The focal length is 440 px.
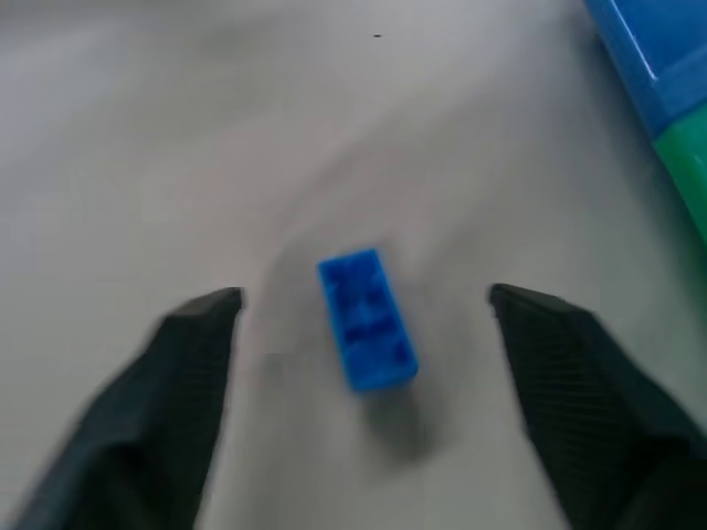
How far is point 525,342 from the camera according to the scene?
82 millimetres

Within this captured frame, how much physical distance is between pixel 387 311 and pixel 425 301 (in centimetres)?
1.4

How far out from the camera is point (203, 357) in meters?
0.073

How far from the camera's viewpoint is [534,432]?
78 mm

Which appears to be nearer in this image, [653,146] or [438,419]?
[438,419]

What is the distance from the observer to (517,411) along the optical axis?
0.321 ft

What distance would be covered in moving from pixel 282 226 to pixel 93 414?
73 mm

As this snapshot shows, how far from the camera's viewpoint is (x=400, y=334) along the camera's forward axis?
0.328 feet

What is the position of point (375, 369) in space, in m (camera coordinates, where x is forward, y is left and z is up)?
(0.096, -0.006, -0.023)

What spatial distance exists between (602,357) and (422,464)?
48 mm

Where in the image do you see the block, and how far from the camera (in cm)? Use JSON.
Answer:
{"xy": [369, 319], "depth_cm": 10.2}

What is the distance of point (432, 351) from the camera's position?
10.6 centimetres

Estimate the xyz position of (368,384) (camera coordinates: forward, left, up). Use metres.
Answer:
(0.094, -0.004, -0.026)

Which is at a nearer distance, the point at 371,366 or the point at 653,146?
the point at 371,366

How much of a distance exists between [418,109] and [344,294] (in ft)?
0.255

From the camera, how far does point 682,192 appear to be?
0.122 meters

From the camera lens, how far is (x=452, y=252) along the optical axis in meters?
0.120
